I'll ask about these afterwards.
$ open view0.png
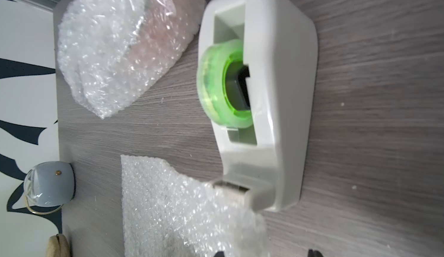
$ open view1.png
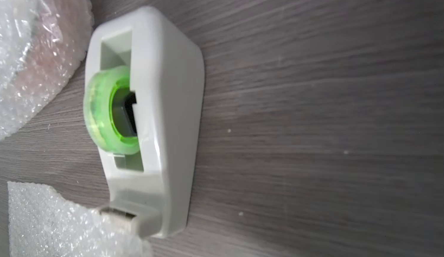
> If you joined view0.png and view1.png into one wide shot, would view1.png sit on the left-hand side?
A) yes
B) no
B)
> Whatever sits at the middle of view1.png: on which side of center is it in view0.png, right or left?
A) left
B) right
B)
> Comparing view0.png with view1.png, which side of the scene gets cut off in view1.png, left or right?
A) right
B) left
B)
